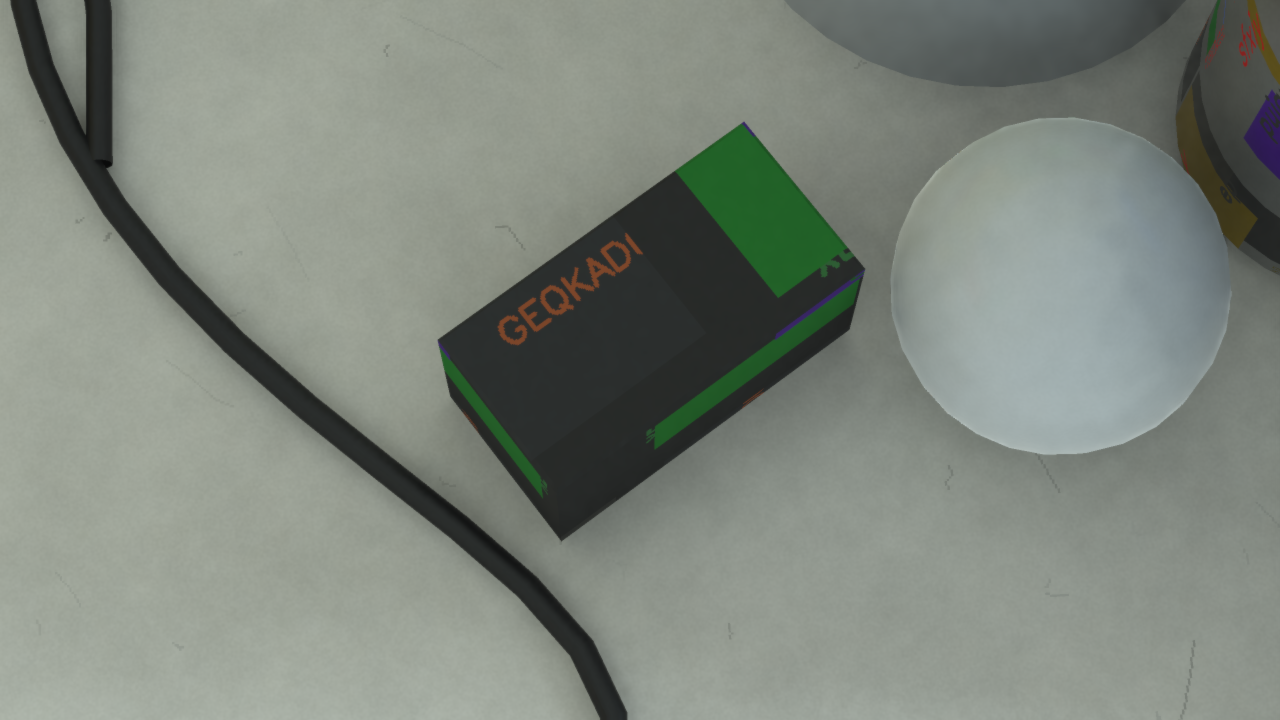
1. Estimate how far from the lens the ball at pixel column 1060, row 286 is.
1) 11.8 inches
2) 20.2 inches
2
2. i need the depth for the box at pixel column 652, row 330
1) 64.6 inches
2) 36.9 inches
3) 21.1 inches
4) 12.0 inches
3
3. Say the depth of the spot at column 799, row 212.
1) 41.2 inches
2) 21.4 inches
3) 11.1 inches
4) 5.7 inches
2
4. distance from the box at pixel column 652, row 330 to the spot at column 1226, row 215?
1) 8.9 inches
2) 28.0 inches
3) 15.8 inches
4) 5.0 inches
4
